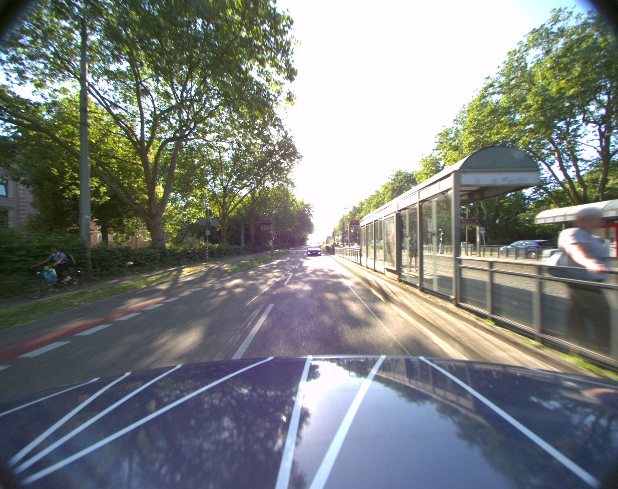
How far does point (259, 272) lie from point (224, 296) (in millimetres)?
5947

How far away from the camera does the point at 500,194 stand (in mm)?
4976

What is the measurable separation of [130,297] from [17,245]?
3892 mm

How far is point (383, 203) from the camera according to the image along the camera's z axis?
5963 cm

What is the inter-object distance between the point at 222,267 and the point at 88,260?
6982 millimetres

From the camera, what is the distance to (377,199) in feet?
217

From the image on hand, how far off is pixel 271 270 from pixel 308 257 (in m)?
10.7

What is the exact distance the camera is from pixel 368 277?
369 inches

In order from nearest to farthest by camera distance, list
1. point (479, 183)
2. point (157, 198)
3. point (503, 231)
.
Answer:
point (479, 183) < point (157, 198) < point (503, 231)

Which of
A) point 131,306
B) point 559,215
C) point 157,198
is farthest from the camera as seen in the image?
point 157,198

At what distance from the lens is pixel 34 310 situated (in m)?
5.80

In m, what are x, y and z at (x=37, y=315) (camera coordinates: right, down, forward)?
(-6.78, 1.70, 5.40)

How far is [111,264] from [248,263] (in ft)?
27.9

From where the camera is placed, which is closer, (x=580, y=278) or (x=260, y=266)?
(x=580, y=278)

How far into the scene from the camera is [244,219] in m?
35.9

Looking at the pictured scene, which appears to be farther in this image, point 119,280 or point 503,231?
point 503,231

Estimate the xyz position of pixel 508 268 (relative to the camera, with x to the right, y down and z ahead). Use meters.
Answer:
(11.67, 1.28, 12.79)

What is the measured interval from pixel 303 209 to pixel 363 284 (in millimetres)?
47871

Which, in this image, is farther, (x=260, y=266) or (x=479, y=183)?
(x=260, y=266)

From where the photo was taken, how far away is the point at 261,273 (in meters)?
12.5

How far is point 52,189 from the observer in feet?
56.5

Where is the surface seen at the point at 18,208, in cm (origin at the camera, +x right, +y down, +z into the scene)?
(-3451, -453, 2567)

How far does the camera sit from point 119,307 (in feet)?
20.5
